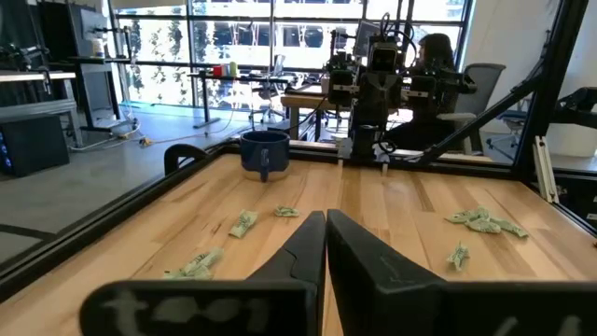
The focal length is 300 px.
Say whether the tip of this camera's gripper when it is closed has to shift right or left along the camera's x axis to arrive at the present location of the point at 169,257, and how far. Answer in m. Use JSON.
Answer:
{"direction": "left", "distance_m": 0.179}

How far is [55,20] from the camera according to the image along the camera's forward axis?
358.0cm

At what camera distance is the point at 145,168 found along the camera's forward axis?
3.08 meters

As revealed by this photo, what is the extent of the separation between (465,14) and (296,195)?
431.0 centimetres

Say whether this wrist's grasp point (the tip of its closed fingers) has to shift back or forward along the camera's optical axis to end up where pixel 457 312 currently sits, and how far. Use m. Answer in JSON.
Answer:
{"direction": "back", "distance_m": 0.074}

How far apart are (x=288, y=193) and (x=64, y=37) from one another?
452.1cm

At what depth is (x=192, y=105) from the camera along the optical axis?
4863 mm

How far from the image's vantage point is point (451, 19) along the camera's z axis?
3.81 m

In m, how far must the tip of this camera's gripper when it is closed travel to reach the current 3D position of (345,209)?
0.43

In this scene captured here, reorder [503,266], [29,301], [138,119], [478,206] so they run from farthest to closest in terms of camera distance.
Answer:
[138,119] > [478,206] > [503,266] > [29,301]

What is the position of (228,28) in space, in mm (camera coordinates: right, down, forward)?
(-1064, -2094, 4409)

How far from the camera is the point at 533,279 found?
371 millimetres

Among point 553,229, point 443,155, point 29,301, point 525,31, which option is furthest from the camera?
point 525,31

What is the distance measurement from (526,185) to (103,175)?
3.23 metres

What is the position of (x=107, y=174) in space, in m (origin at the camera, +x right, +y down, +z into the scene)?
(-1.870, 0.027, 2.906)

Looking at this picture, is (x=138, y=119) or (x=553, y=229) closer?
(x=553, y=229)

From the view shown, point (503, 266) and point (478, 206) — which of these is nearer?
point (503, 266)

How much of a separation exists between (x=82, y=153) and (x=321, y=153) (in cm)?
370.9

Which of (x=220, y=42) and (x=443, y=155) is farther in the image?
(x=220, y=42)

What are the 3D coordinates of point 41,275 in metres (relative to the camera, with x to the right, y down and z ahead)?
(-0.298, 0.120, 0.343)

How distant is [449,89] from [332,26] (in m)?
4.04

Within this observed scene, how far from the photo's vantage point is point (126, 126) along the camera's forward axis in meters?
4.25

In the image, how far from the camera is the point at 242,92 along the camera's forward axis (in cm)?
472.5

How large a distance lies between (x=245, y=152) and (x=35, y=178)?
10.347 feet

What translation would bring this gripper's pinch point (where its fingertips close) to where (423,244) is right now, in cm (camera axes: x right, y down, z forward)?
(16.8, 8.7, 32.8)

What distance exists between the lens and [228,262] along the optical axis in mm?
381

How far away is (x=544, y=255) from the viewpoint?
42.1cm
